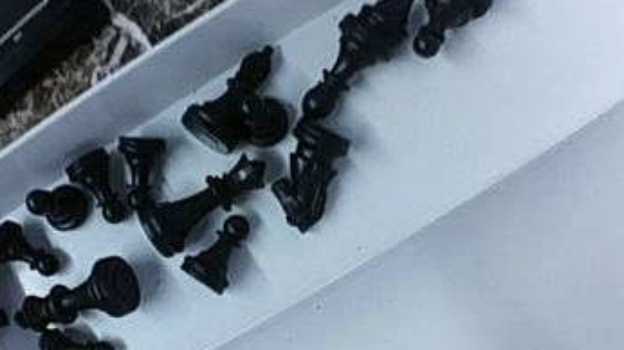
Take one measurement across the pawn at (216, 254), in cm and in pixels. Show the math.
Actual size ≈ 2.3 cm
Edges: (200, 280), (241, 216)
Size in the image = sqrt((241 - 200)^2 + (280 - 216)^2) = 76 px
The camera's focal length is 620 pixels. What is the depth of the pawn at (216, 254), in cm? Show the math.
Depth = focal length * actual size / size in the image = 620 * 2.3 / 76 = 18.8 cm
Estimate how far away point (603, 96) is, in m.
0.18
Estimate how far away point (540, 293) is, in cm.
17.5
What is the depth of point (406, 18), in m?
0.18
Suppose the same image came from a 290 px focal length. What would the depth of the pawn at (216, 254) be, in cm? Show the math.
Depth = focal length * actual size / size in the image = 290 * 2.3 / 76 = 8.8 cm
